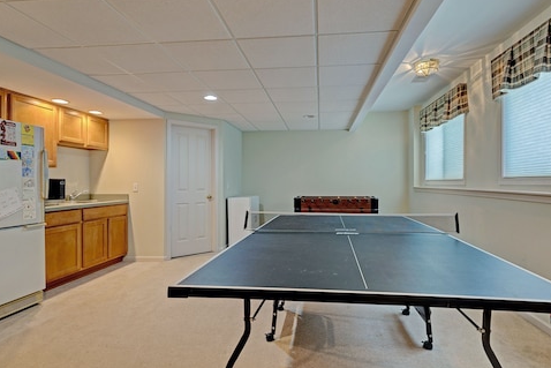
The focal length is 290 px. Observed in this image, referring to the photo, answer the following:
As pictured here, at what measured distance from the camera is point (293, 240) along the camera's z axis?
6.32 ft

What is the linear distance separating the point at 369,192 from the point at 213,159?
289 cm

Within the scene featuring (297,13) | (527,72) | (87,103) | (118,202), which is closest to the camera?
(297,13)

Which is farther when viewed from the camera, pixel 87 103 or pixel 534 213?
pixel 87 103

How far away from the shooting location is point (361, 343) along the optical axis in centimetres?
204

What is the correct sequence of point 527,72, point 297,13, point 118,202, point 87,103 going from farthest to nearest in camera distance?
point 118,202 → point 87,103 → point 527,72 → point 297,13

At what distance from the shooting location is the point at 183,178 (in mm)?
4542

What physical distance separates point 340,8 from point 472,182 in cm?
259

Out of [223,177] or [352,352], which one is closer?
[352,352]

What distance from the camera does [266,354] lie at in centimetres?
195

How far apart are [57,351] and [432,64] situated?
4.04 meters

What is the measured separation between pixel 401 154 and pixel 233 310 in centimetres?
411

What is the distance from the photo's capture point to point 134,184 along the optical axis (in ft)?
14.2

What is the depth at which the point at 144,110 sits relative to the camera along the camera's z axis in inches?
152

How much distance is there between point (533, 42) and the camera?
6.82 ft

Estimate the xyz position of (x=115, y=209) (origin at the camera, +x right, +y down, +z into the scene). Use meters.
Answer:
(-2.20, 0.35, 4.12)

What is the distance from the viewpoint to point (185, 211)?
4545mm

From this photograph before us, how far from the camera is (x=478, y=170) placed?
3.02 meters

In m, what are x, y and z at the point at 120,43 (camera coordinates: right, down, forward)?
(-1.15, -1.06, 2.22)

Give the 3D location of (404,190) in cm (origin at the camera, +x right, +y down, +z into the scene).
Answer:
(241, 13, 519)

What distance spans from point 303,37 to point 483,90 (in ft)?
7.06

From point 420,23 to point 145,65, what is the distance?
2227 mm

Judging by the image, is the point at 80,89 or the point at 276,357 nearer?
the point at 276,357
